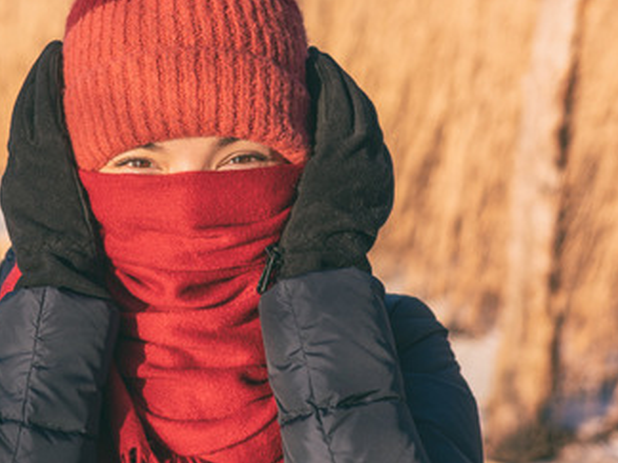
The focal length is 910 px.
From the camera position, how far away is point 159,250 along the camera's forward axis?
1.12 m

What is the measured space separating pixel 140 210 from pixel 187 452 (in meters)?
0.30

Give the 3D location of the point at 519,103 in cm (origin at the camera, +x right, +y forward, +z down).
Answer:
(90, 413, -55)

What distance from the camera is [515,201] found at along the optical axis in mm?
3123

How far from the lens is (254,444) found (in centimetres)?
111

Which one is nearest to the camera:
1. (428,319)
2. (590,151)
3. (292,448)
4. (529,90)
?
(292,448)

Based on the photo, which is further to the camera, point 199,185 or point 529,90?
point 529,90

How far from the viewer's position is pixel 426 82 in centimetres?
460

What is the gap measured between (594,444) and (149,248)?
256 centimetres

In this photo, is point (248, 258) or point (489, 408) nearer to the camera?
point (248, 258)

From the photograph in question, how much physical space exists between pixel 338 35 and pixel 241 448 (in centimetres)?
397

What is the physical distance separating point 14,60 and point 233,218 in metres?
7.54

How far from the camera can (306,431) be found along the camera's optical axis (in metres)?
1.02

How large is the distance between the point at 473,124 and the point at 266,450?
125 inches

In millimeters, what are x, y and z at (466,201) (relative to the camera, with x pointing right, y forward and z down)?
(691, 4231, -134)

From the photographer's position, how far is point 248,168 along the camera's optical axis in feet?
3.77

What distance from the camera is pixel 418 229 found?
14.6 ft

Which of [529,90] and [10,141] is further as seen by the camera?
[529,90]

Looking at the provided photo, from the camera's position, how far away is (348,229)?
109 cm

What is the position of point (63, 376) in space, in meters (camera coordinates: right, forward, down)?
(-0.27, 0.98, 0.16)

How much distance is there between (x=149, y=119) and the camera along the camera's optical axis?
1.11 meters

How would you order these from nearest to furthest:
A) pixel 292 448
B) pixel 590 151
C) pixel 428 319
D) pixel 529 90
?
pixel 292 448 → pixel 428 319 → pixel 529 90 → pixel 590 151

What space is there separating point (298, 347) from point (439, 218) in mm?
3300
